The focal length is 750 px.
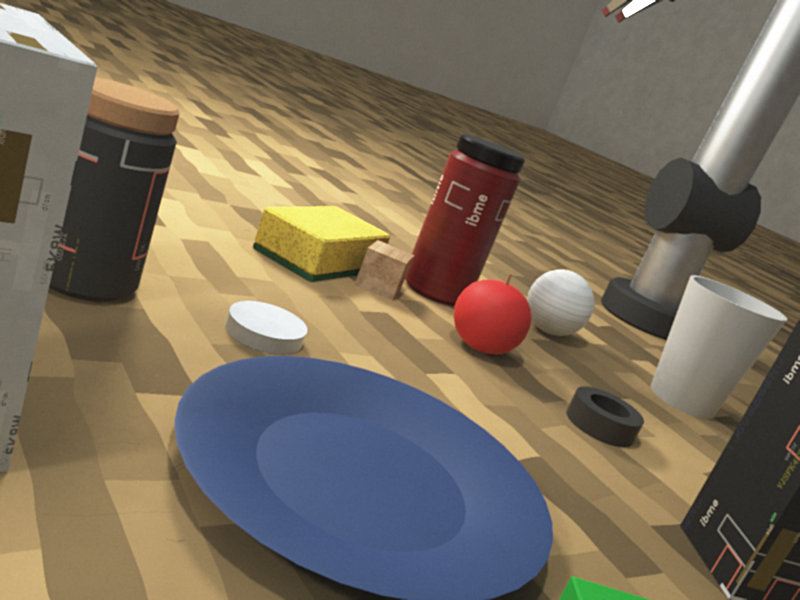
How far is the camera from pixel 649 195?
0.92 meters

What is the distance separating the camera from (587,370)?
0.69 m

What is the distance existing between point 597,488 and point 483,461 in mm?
95

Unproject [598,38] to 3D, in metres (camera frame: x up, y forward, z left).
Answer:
(1.588, 4.557, -1.206)

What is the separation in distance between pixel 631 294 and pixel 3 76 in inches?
30.49

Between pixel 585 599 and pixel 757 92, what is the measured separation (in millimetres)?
738

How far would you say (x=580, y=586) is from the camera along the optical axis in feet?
0.80

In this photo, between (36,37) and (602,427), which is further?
(602,427)

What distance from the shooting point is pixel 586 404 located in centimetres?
55.3

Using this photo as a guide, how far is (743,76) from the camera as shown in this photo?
0.83 metres

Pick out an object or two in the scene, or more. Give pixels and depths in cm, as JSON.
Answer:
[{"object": "ball", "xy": [560, 302], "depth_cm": 71.3}, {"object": "cube", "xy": [384, 270], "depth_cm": 66.7}]

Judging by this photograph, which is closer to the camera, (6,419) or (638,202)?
(6,419)

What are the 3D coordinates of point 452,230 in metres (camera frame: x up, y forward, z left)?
(0.064, 0.688, -0.048)

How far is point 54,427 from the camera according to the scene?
343mm

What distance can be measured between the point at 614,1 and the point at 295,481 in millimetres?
1123

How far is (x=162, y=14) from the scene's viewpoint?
102.31 inches

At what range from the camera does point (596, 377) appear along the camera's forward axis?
26.72 inches

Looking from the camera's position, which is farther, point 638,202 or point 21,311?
point 638,202
